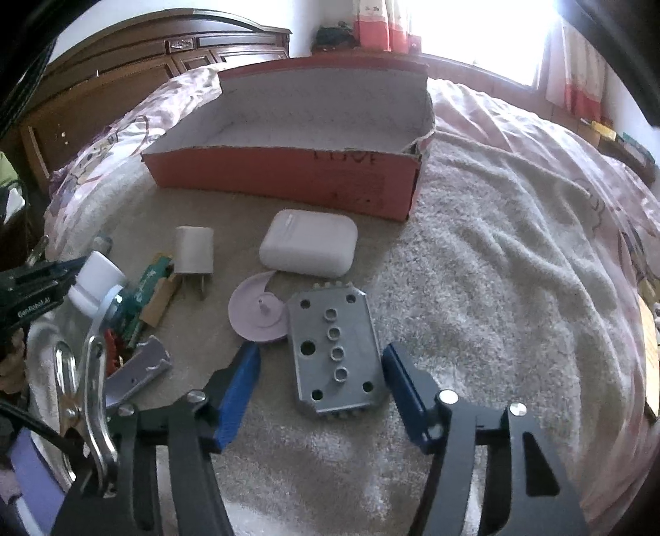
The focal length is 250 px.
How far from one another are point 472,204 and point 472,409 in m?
0.171

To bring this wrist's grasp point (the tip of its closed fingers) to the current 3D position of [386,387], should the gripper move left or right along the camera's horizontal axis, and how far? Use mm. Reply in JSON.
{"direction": "right", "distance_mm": 28}

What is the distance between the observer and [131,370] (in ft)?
0.374

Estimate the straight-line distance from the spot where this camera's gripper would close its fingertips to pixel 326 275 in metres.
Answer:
0.042

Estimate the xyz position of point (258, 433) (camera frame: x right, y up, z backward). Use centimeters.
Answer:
(-2.9, -7.2, -10.3)

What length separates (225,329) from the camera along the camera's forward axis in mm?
135

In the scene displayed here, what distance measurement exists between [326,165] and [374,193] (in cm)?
3.6

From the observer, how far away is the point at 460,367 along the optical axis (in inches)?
4.32

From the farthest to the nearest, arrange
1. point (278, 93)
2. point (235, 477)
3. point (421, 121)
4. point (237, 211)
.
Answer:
point (278, 93) > point (421, 121) > point (237, 211) > point (235, 477)

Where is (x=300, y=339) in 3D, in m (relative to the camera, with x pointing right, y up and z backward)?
(-0.009, -0.026, -0.114)

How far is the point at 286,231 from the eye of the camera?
0.472ft

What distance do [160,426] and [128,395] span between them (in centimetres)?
8.4

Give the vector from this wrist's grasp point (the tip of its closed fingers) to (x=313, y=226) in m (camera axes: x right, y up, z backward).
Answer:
(-0.004, 0.069, -0.015)

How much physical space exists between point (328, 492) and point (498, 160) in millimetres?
332

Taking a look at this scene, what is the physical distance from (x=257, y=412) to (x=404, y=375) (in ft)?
0.236

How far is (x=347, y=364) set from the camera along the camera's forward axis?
10.7 centimetres

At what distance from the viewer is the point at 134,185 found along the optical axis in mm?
247

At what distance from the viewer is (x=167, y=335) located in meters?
0.136

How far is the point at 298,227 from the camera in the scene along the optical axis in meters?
0.145

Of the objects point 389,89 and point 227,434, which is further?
point 389,89

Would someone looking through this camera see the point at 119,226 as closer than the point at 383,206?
No

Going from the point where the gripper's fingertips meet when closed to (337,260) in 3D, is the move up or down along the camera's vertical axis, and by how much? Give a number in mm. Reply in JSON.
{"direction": "up", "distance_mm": 48}

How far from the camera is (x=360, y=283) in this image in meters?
0.144

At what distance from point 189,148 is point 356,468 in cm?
24.4

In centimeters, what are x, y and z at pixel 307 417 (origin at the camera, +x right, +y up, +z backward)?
(-0.5, -6.3, -10.6)

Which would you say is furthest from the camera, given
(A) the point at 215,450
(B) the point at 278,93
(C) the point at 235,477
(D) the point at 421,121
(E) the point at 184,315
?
(B) the point at 278,93

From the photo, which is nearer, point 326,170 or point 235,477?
point 235,477
